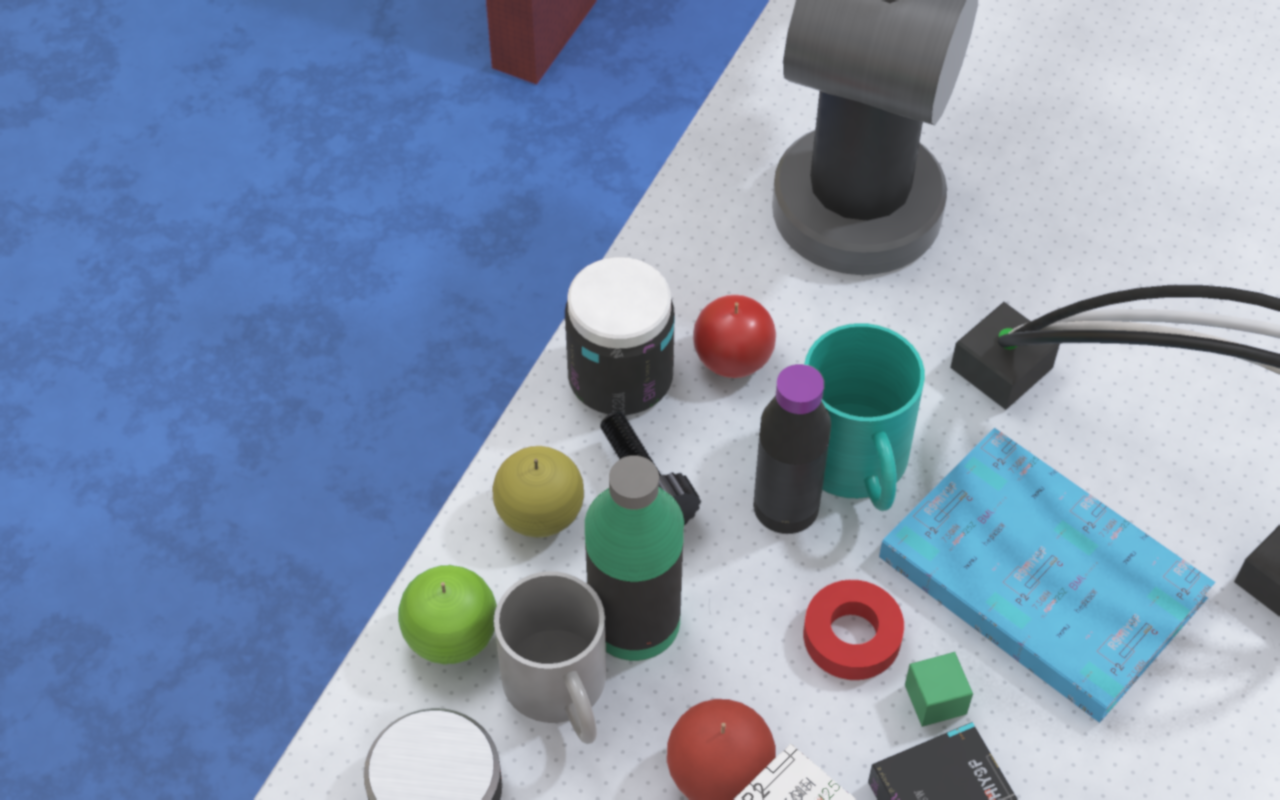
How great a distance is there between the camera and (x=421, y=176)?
96.29 inches

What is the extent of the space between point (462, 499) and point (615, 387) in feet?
0.435

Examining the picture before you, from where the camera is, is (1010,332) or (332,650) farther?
(332,650)

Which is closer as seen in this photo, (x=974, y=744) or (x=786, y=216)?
(x=974, y=744)

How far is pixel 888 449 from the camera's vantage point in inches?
51.69

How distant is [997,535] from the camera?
1.346 meters

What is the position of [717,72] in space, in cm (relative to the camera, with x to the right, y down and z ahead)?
(9.9, -42.0, 254.7)

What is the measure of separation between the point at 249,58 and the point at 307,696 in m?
0.923

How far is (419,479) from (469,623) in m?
0.928

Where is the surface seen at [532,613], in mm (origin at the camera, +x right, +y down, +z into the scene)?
(-70, 140, 1301)

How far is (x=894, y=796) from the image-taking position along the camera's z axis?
123.1 centimetres

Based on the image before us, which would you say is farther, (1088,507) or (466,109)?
(466,109)

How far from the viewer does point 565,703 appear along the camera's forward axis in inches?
50.03

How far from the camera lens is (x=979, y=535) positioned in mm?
1346

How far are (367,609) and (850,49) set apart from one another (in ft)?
3.223

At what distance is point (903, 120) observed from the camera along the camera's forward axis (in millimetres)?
1406

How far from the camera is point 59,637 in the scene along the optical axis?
2.080 meters
